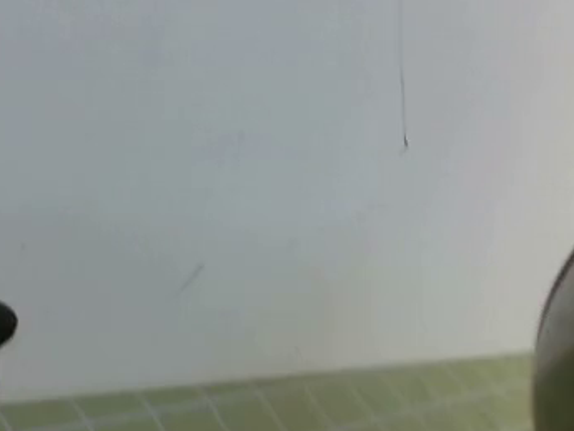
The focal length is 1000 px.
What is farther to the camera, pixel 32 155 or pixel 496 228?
pixel 496 228

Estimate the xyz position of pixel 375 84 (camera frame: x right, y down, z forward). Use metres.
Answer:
(0.047, -0.070, 0.547)

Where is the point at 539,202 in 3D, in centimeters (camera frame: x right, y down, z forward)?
(18.3, -0.9, 74.6)

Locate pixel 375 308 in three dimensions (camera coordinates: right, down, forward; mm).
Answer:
(64, 68, 727)

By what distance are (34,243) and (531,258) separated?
0.452m

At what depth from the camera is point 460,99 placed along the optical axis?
0.606 metres

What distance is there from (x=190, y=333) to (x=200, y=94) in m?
0.186

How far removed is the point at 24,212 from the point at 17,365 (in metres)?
0.112

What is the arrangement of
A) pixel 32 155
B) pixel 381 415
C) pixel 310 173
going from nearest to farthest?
pixel 32 155, pixel 310 173, pixel 381 415

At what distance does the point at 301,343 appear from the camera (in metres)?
0.701

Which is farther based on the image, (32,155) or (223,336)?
(223,336)

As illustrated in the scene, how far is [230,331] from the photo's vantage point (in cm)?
63.0

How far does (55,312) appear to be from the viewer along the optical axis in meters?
0.508

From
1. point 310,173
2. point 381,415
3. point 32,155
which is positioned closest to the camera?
point 32,155

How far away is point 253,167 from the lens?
531 millimetres

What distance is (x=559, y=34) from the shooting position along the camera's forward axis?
627 mm

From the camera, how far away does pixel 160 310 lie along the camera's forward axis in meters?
0.566

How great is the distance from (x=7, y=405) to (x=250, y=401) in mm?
201

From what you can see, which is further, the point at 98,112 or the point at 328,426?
the point at 328,426

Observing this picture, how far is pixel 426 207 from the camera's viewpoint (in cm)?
66.5

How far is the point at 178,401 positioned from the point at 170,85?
27.7 centimetres

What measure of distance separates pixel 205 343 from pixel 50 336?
0.413 ft

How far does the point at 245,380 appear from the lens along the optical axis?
69.6 centimetres
